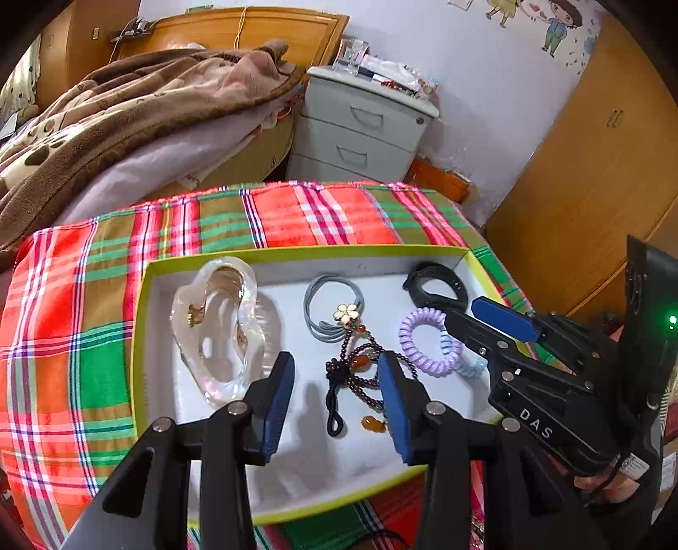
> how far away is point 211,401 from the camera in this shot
approximately 4.1 inches
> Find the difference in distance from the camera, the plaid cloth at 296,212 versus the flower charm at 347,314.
approximately 2.1 inches
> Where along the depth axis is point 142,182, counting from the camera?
approximately 11.9 inches
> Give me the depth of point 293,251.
approximately 6.8 inches
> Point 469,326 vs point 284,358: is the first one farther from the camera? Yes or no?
yes
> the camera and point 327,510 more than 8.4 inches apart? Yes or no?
no
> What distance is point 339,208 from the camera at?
approximately 9.9 inches
